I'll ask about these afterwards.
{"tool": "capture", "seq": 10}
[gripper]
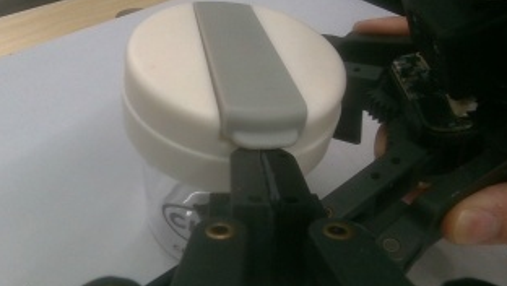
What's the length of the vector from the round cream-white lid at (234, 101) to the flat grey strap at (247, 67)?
2.0 centimeters.
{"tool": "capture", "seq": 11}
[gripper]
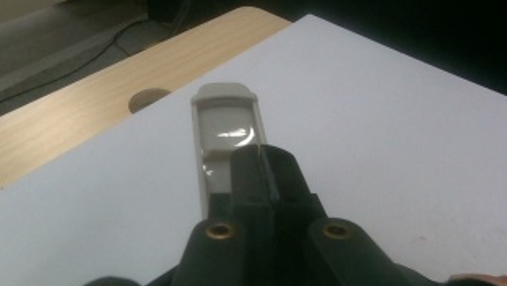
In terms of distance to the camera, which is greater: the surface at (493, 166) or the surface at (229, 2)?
The surface at (229, 2).
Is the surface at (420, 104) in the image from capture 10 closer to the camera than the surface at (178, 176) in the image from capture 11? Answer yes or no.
Yes.
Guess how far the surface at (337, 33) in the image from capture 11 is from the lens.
44.0 centimeters.
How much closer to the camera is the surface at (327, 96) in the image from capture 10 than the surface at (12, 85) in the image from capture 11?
123.1 centimeters.
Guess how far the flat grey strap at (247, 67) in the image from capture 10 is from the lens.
11.6 centimeters.
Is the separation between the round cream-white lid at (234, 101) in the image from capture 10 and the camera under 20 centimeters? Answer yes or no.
Yes.
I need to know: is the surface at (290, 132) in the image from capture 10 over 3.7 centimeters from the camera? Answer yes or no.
Yes.
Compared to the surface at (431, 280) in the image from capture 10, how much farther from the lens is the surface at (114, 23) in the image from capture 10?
13.2 centimeters.
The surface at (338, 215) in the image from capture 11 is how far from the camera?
25.4 centimeters.
